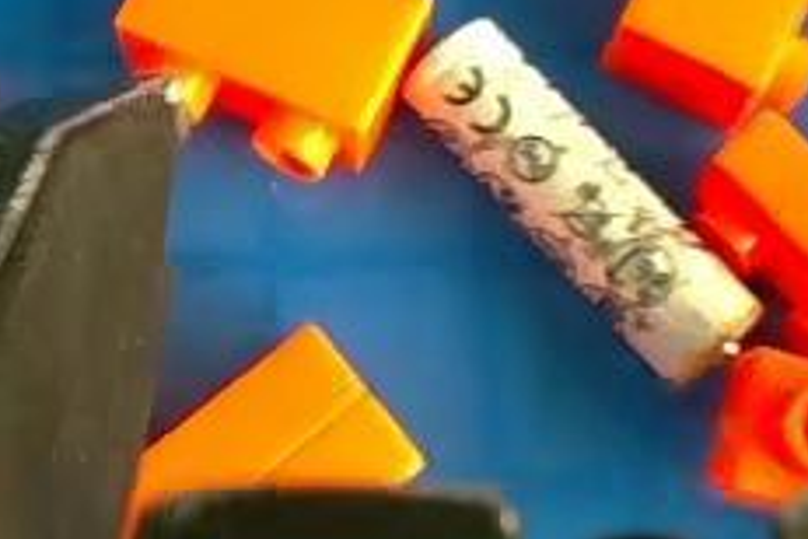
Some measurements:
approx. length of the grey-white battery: 5 cm
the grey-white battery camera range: 16 cm
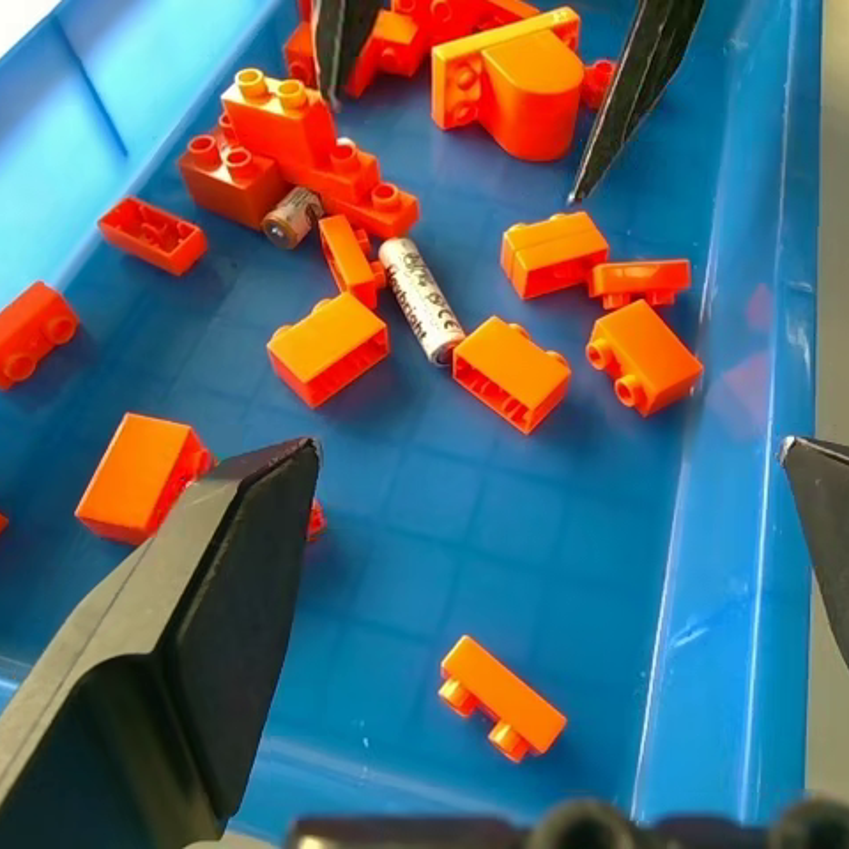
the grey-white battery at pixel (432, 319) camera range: 20 cm
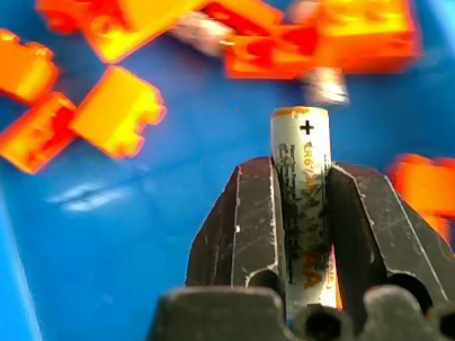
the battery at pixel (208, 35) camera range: 18 cm
